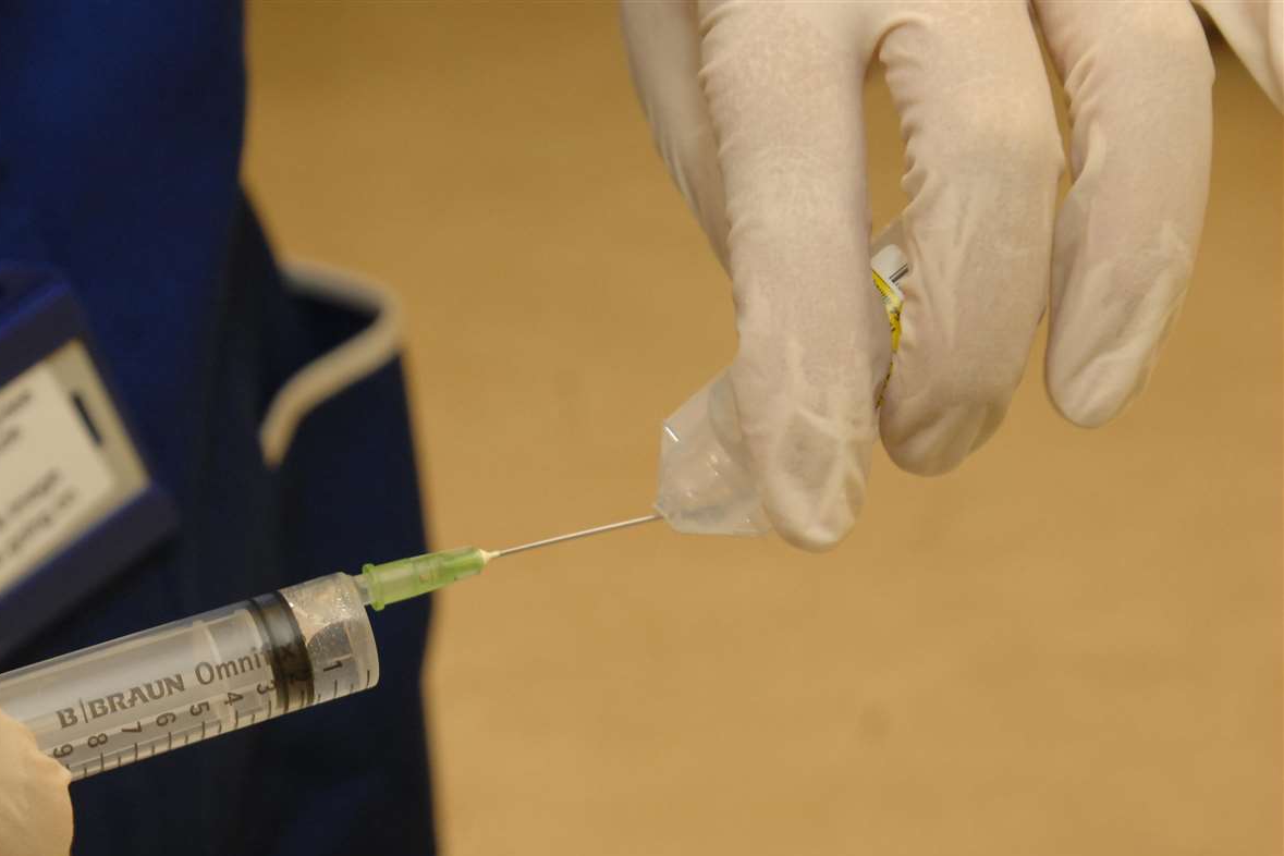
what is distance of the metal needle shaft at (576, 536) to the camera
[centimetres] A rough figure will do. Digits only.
41

